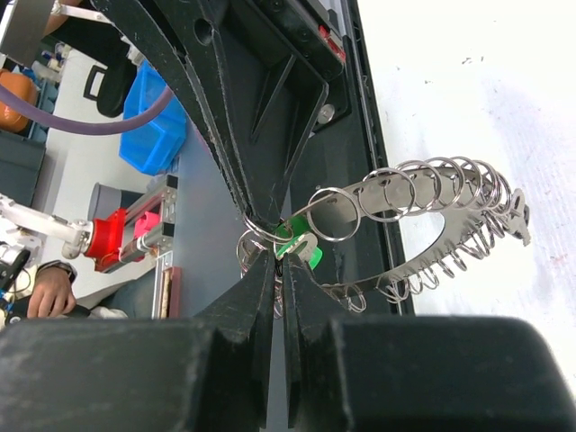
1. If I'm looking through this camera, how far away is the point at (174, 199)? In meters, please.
about 0.833 meters
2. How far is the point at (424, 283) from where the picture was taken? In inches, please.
about 13.4 inches
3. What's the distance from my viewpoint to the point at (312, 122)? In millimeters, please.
about 168 millimeters
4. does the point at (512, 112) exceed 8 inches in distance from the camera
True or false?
true
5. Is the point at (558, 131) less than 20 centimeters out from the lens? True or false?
false
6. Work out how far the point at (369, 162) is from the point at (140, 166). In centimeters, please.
about 63.4 centimeters
